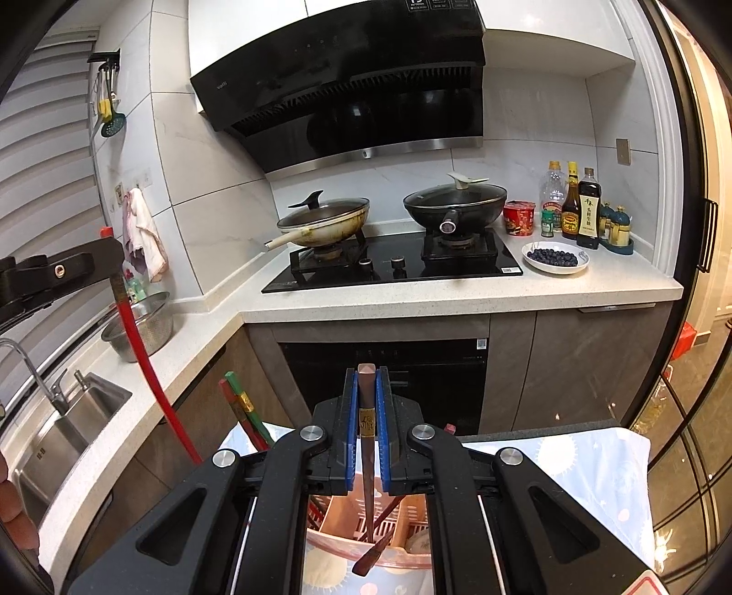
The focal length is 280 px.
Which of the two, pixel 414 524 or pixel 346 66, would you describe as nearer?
pixel 414 524

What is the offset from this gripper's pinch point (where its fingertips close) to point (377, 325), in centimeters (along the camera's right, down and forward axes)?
(2.3, 0.7, 57.4)

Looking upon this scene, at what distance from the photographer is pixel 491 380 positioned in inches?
28.46

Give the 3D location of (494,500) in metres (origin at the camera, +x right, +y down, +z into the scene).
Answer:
(0.035, 0.054, 0.060)

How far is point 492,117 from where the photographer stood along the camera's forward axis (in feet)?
2.719

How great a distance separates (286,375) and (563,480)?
32.40 inches

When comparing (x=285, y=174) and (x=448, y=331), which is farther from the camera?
(x=285, y=174)

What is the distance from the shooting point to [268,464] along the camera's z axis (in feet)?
0.210

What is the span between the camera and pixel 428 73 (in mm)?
612

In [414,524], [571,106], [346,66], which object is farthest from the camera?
[571,106]

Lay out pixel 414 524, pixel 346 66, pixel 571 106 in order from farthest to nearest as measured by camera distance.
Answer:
1. pixel 571 106
2. pixel 346 66
3. pixel 414 524

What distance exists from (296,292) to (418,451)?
76.9 centimetres

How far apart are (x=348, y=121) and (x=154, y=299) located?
899 millimetres

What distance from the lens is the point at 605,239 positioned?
2.332 feet

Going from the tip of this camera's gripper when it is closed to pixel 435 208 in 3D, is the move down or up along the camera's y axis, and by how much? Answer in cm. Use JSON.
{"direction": "up", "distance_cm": 29.7}

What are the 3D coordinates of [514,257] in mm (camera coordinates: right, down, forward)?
(429, -146, 745)

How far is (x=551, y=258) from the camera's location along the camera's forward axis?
0.633 metres

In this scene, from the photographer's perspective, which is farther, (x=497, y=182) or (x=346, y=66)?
(x=497, y=182)

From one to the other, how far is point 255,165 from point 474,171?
0.899 metres

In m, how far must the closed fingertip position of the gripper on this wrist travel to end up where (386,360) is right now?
0.643

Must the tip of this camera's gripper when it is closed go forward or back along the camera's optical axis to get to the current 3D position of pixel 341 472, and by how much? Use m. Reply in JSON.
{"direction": "back", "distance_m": 0.062}

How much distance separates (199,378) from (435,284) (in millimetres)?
640

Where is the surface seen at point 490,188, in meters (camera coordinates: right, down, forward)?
(0.359, -0.350, 0.727)

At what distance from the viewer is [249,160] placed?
3.257ft

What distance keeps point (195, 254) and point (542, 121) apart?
4.432 feet

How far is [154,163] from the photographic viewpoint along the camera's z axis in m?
0.585

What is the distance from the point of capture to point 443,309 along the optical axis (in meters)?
0.629
